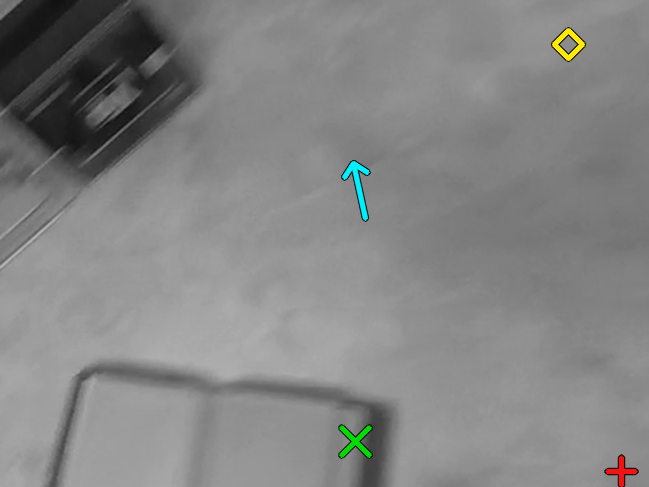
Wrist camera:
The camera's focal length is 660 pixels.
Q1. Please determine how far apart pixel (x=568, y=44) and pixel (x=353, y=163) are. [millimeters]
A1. I get 115 millimetres.

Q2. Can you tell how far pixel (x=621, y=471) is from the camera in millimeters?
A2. It's roughly 245 millimetres from the lens.

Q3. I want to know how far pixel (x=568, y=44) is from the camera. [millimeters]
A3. I'd estimate 322 millimetres.

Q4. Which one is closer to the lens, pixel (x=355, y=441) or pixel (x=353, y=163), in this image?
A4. That would be pixel (x=355, y=441).

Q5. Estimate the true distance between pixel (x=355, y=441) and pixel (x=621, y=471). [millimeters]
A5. Around 101 millimetres.

